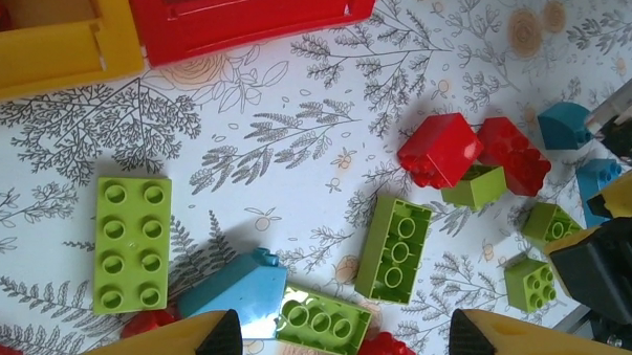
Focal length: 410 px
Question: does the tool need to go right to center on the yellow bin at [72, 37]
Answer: no

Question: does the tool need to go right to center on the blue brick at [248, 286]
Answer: no

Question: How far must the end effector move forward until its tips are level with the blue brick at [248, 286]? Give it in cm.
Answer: 9.0cm or so.

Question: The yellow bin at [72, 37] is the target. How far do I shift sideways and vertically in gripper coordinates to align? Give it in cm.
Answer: It's 10.2cm left and 5.4cm up.

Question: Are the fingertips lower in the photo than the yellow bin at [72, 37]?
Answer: Yes.

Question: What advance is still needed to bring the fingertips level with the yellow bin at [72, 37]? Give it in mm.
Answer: 90mm forward.

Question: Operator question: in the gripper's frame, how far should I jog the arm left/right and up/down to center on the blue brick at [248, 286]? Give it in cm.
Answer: You'd move 4.7cm left and 6.5cm down.

